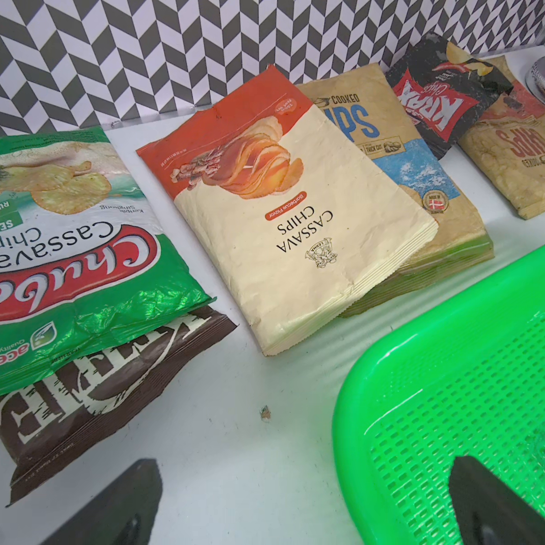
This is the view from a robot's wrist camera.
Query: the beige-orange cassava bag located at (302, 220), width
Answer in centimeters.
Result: about 19.2 centimeters
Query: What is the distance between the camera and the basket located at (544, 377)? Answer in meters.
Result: about 0.300 meters
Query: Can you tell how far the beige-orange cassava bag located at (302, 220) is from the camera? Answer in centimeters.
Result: about 31.2 centimeters
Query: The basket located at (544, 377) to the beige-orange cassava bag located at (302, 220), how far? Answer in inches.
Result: about 10.9 inches
